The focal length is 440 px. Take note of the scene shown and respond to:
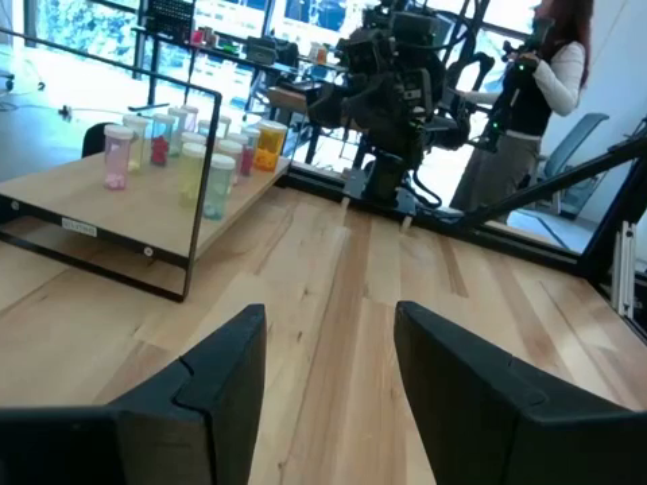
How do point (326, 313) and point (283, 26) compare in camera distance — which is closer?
point (326, 313)

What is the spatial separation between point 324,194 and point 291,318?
38.3 cm

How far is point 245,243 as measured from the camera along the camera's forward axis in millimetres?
518

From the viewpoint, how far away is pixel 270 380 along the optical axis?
0.329 m

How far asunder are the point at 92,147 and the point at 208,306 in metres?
0.393

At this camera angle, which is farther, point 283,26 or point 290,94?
point 283,26

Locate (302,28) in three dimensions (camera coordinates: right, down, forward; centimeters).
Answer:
(-16.1, -158.4, 323.9)

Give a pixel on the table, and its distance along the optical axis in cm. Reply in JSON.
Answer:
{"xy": [326, 310], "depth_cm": 43.8}

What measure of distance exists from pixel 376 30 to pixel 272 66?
284.5cm

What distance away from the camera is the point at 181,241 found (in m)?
0.381

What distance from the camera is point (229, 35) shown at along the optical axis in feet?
10.712

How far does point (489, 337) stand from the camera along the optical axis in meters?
0.486

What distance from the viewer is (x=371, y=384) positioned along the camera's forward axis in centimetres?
35.9

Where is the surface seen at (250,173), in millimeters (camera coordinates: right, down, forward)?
(-105, -98, 611)

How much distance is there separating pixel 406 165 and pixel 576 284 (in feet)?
1.092

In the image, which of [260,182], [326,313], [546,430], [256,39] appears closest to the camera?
[546,430]

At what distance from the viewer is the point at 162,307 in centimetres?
36.6

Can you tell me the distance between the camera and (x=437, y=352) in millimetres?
82
